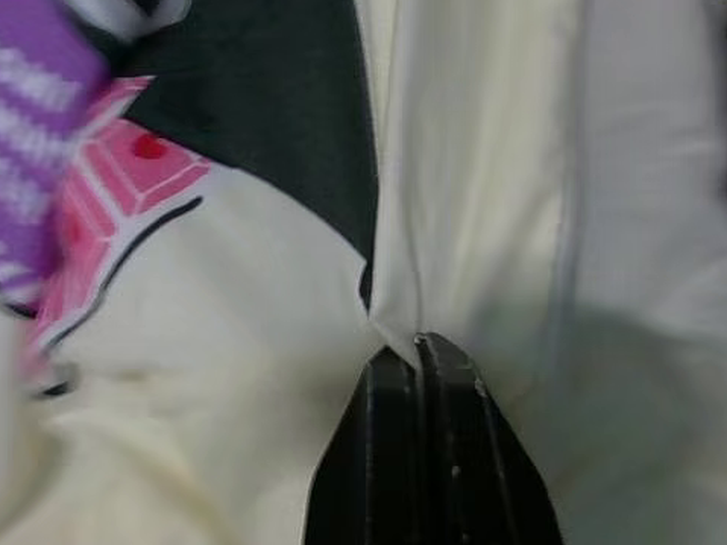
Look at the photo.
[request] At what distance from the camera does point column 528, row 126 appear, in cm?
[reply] From the lens, point column 528, row 126 is about 11.0 cm away.
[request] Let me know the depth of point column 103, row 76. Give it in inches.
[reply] The camera sees point column 103, row 76 at a depth of 4.8 in.
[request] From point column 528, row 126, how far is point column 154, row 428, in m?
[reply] Measured in 3D, the distance from point column 528, row 126 to point column 154, row 428 is 0.088 m.
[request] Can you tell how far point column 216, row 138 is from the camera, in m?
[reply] From the lens, point column 216, row 138 is about 0.113 m away.
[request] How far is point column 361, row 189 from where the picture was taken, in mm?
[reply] From where the picture was taken, point column 361, row 189 is about 108 mm away.
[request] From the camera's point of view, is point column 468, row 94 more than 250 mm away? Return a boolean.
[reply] False
